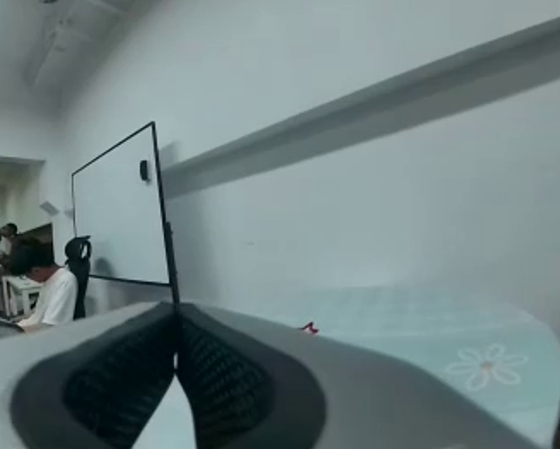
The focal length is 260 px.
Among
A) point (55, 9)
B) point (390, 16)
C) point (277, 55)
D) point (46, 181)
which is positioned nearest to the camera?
point (390, 16)

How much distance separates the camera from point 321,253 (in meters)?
1.270

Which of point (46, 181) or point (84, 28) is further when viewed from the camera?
point (46, 181)

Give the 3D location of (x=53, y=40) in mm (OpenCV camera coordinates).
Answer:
(-2080, -1810, 1435)

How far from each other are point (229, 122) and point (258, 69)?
0.301 m

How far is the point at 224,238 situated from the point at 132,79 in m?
1.429

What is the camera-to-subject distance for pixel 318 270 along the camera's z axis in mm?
1281

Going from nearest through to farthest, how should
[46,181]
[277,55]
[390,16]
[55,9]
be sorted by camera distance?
[390,16], [277,55], [55,9], [46,181]

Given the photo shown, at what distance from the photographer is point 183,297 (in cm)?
166.8

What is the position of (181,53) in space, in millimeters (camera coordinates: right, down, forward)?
(-550, -1078, 1321)

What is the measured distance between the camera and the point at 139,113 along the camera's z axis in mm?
1534

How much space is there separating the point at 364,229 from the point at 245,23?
1.175 metres

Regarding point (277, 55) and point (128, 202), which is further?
point (128, 202)

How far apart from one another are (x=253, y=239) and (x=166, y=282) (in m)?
0.519

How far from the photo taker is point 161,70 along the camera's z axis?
141.2cm

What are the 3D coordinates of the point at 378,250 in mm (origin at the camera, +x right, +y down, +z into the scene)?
(416, 112, 1165)

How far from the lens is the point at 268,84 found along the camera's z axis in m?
1.122

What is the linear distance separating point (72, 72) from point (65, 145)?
987 mm

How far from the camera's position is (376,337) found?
2.375 feet

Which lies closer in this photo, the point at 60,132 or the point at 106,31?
the point at 106,31

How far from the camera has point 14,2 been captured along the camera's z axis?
901 mm

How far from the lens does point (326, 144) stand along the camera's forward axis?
121.4cm

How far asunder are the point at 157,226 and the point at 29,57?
286.3 cm
